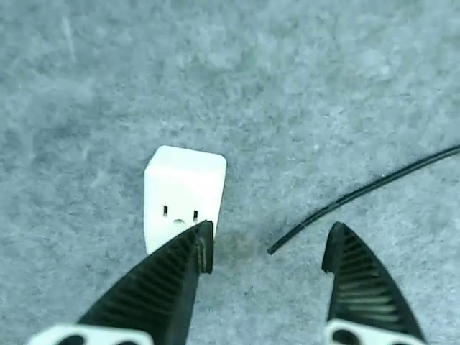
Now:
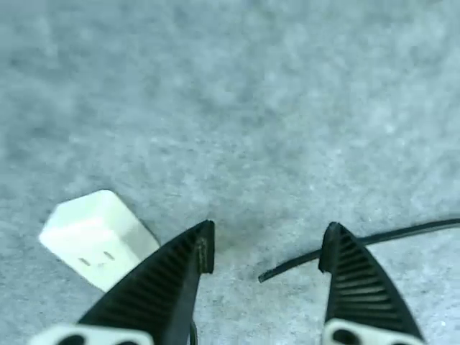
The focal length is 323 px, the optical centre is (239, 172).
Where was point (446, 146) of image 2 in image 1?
[444, 87]
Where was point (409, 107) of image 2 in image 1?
[400, 51]
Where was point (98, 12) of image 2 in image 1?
out of view
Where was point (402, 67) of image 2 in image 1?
[385, 12]
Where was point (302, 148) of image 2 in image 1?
[304, 110]
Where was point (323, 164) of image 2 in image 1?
[327, 125]
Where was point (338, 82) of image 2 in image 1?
[327, 36]
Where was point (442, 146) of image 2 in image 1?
[440, 88]
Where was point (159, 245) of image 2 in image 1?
hidden
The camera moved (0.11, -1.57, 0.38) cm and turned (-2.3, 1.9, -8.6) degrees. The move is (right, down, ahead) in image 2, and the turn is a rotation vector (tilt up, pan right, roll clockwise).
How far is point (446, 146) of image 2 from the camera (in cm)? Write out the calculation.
Match in image 1: (444, 87)
Lens distortion: small
Without the rotation = (444, 87) rotated by (2.3, -1.9, 8.6) degrees = (442, 106)
Shift in y = 106 − 146 = -40 px
Pixels from centre = 106 − 172 = -66 px
Depth = (focal length × move down − pixels from centre × move ahead) ÷ shift = (323 × (-1.57) − (-66) × 0.38) ÷ (-40) = (-507.11 − (-25.08)) ÷ (-40) = -482.03 ÷ (-40) = 12.1 cm
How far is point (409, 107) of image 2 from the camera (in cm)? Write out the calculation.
Match in image 1: (400, 51)
Lens distortion: small
Without the rotation = (400, 51) rotated by (2.3, -1.9, 8.6) degrees = (406, 63)
Shift in y = 63 − 107 = -44 px
Pixels from centre = 63 − 172 = -109 px
Depth = (focal length × move down − pixels from centre × move ahead) ÷ shift = (323 × (-1.57) − (-109) × 0.38) ÷ (-44) = (-507.11 − (-41.42)) ÷ (-44) = -465.69 ÷ (-44) = 10.6 cm
